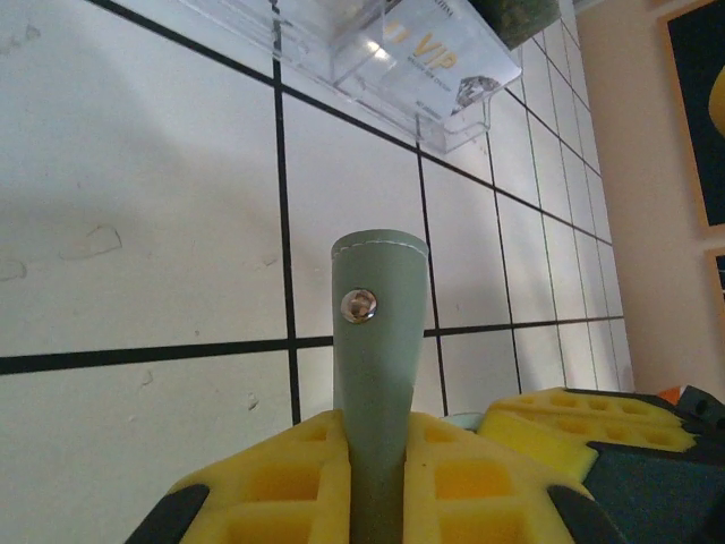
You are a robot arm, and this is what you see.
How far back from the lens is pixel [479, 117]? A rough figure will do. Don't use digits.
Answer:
thirty-two centimetres
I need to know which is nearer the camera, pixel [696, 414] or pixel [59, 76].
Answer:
pixel [59, 76]
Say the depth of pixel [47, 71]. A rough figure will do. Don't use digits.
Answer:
eleven centimetres
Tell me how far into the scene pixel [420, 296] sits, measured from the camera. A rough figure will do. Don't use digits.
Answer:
nine centimetres
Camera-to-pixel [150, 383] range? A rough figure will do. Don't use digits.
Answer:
twelve centimetres
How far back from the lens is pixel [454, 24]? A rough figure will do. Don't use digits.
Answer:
nineteen centimetres
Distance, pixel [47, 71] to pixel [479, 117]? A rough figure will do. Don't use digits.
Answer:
twenty-seven centimetres
